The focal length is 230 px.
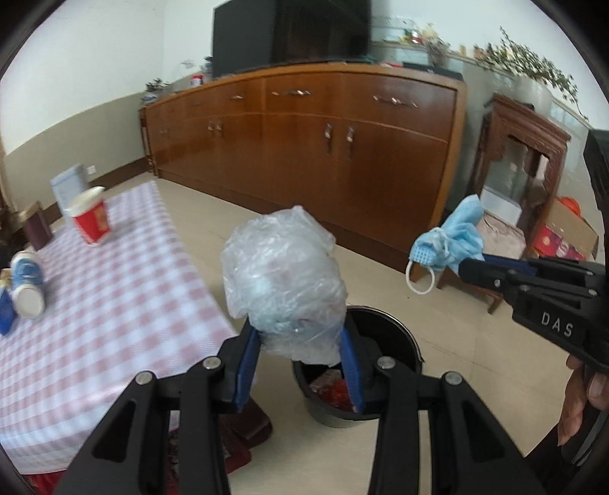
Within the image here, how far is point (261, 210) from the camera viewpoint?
1.225 meters

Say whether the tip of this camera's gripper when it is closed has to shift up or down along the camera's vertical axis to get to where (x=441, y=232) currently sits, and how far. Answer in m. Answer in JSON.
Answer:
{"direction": "up", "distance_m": 0.054}

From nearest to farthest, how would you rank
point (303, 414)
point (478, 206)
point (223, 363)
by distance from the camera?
point (223, 363), point (478, 206), point (303, 414)

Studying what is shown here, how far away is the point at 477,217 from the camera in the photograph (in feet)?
0.463

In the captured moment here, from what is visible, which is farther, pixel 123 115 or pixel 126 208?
pixel 123 115

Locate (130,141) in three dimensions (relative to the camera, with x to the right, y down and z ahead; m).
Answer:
(-1.817, -1.293, 1.799)

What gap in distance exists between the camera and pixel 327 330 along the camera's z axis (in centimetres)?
11.1

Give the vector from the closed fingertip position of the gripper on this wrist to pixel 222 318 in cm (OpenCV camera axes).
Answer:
(-6.3, 1.4, 5.3)

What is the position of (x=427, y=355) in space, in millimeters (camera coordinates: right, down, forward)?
(404, 296, 602)

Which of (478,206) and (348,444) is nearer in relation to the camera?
(478,206)

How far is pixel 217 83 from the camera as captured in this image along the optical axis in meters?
0.895

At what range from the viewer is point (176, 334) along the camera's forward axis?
6.58 inches

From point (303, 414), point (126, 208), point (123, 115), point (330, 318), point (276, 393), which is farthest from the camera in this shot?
point (123, 115)

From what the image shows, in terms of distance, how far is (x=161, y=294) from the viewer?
201mm

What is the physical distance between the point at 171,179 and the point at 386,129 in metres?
1.812

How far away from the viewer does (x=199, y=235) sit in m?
1.100

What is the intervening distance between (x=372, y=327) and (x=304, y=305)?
0.418 m

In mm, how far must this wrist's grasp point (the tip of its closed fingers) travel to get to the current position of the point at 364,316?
373

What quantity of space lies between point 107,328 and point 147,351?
63mm

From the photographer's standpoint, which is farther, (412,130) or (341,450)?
(412,130)

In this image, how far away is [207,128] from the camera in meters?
1.130

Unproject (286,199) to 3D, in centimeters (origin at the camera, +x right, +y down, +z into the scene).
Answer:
(-5.2, -28.4, 106.7)

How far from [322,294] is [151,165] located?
255.9cm

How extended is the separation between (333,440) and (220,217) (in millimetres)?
1170

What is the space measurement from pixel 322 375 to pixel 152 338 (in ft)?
1.536

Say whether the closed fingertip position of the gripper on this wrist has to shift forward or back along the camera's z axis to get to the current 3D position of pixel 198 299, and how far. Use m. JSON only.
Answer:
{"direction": "forward", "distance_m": 0.068}

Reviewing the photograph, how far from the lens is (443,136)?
528mm
